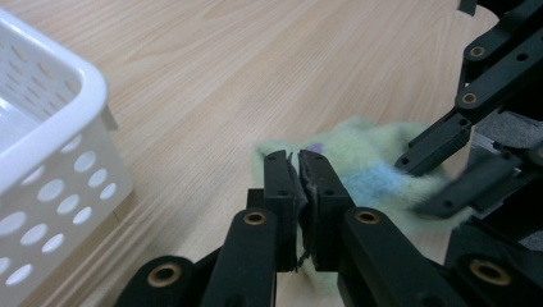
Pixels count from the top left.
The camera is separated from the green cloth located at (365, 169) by 10.3 centimeters.
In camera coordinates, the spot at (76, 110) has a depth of 8.6 centimeters.
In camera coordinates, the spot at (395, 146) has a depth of 12.9 centimeters.
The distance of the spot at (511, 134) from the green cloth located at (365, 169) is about 152.2 centimeters.
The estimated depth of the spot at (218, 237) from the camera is 15.4 centimeters.
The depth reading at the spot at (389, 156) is 12.4 centimeters.
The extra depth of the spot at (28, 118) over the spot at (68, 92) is 6.1 centimeters.
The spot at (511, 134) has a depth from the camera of 122.1 centimeters.
